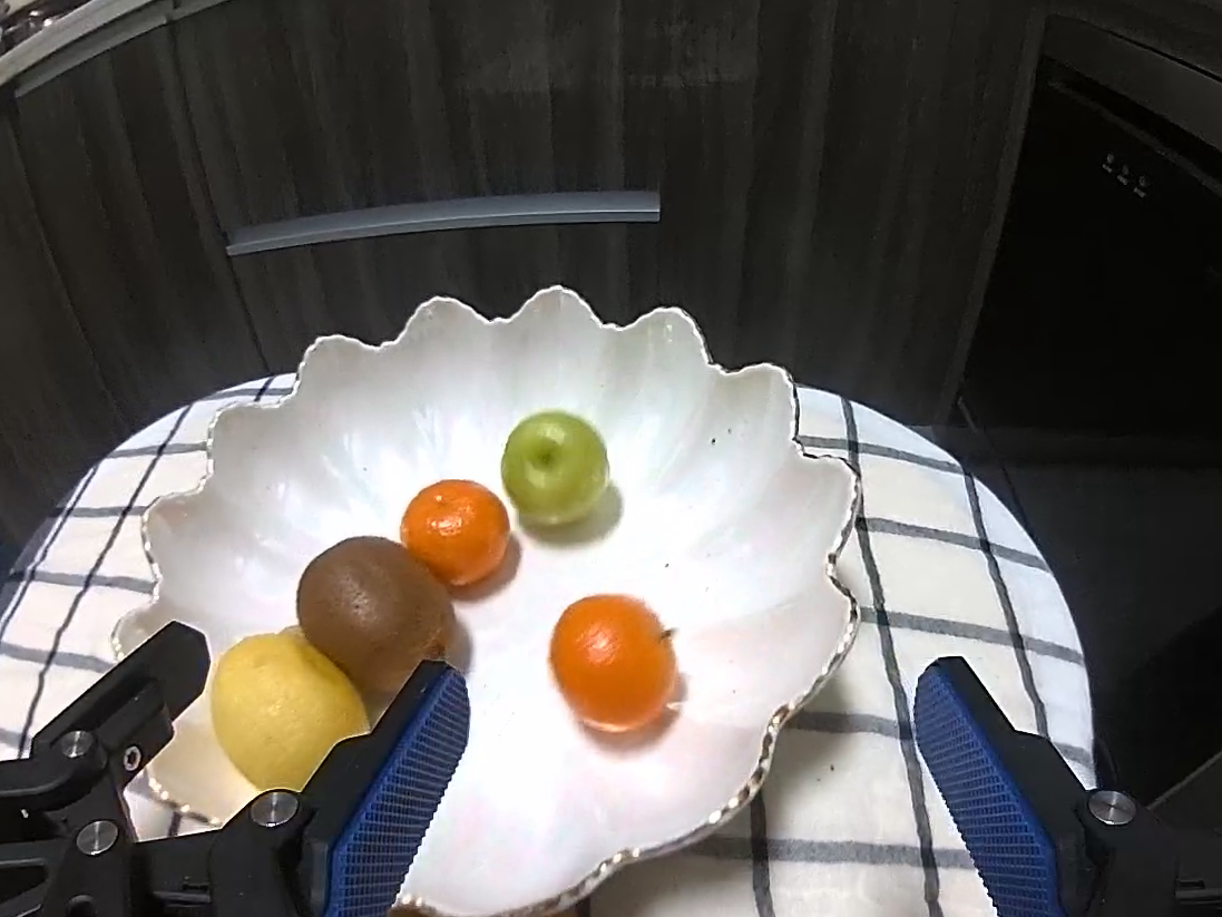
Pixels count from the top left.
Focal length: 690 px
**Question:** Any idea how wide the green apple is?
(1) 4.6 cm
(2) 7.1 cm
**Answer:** 1

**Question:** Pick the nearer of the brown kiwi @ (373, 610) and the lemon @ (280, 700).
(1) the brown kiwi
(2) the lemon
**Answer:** 2

